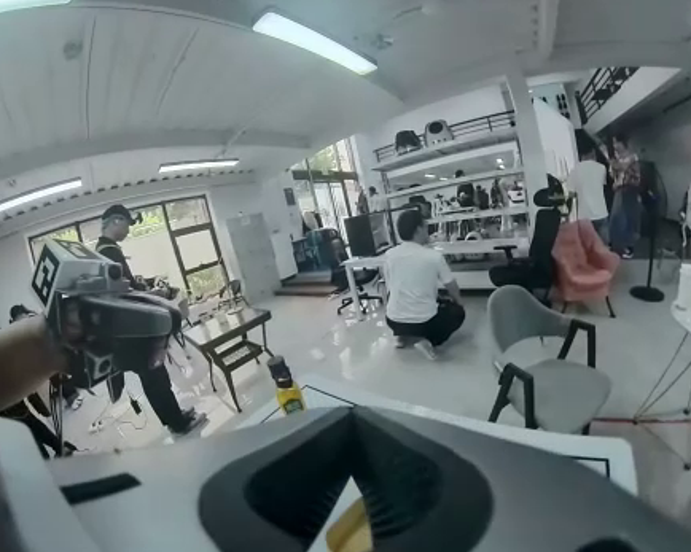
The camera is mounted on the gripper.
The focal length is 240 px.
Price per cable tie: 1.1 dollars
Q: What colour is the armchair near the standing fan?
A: The armchair is a pinkish coral colour.
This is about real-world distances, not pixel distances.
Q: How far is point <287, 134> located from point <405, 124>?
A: approx. 13.5 feet
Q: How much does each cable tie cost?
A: 1.1 dollars
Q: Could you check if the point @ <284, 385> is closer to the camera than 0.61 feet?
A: no
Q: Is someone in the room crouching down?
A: Yes, one person is.
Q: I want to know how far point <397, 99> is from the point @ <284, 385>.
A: approx. 12.0 feet
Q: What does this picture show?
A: It is a wide-angle view of a bright indoor workspace with several people, chairs, tables and shelves, seen from behind a gripper.
